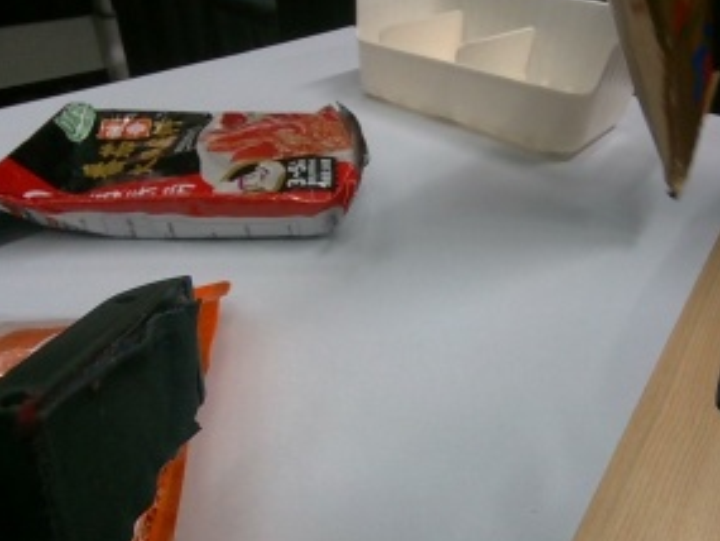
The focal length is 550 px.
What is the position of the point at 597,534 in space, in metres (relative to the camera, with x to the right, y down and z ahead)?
(0.084, 0.093, 0.184)

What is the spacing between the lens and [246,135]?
33.7 cm

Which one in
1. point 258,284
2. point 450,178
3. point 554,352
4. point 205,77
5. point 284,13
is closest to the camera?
point 554,352

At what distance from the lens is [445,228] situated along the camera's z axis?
1.060ft

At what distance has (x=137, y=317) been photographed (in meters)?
0.081

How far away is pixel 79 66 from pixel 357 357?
1.808 meters

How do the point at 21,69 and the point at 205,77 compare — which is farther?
the point at 21,69

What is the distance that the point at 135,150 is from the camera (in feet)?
1.168

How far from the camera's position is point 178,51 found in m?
2.308

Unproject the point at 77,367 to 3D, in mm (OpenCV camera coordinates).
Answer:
(-34, 12, 68)

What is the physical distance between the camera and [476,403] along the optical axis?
0.214 meters

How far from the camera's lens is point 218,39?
2361 millimetres

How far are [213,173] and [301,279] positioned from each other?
0.082 meters

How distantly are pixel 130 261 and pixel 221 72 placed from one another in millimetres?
328

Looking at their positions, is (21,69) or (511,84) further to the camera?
(21,69)

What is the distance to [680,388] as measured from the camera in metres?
0.249

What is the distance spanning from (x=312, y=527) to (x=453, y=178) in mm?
264

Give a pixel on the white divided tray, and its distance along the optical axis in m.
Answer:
(493, 56), 0.461 m
